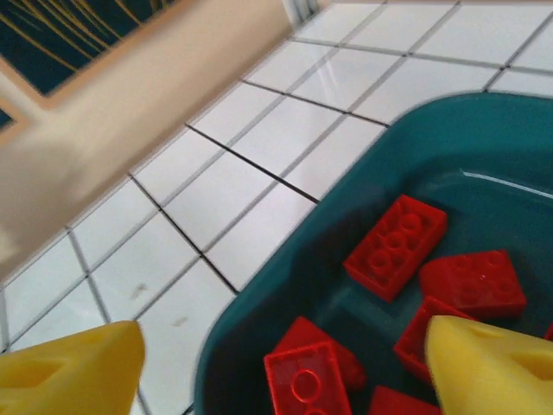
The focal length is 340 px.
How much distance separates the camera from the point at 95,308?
32.0 centimetres

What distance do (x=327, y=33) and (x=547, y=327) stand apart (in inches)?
16.85

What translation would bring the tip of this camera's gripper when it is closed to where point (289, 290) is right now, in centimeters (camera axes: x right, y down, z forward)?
(0.6, 1.3, 11.0)

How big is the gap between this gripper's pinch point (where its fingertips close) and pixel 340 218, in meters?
0.127

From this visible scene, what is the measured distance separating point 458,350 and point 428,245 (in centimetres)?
14.6

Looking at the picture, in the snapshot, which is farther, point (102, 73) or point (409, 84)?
point (102, 73)

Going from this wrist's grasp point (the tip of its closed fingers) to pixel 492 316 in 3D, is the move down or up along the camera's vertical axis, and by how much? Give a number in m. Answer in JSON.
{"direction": "down", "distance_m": 0.021}

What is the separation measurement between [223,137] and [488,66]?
0.280 m

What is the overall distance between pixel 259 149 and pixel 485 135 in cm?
21.7

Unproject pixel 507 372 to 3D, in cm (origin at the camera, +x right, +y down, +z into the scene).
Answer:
(4.2, 2.9, 6.2)

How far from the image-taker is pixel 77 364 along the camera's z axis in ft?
0.219

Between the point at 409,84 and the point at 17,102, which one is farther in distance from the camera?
the point at 17,102

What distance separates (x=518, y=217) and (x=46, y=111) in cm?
49.8

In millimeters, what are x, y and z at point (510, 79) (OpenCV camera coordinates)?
(199, -112, 288)

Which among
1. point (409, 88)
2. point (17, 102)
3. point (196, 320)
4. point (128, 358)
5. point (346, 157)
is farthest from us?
point (17, 102)

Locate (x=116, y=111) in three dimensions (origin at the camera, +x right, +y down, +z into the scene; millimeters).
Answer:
(-219, -136, 464)

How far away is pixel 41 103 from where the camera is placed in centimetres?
41.1

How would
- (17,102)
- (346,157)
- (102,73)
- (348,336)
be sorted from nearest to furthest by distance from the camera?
(348,336) < (346,157) < (17,102) < (102,73)

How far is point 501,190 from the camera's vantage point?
226 millimetres

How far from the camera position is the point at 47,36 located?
39.1cm

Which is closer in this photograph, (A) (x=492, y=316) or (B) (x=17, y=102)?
(A) (x=492, y=316)

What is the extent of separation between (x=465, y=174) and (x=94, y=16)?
44.6cm

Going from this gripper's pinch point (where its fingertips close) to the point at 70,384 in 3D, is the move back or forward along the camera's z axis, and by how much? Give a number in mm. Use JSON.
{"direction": "back", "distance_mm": 30}

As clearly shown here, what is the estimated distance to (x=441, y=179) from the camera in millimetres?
245

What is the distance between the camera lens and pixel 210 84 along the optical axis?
52.7 centimetres

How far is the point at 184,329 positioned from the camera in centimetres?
26.6

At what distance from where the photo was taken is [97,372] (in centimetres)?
7.1
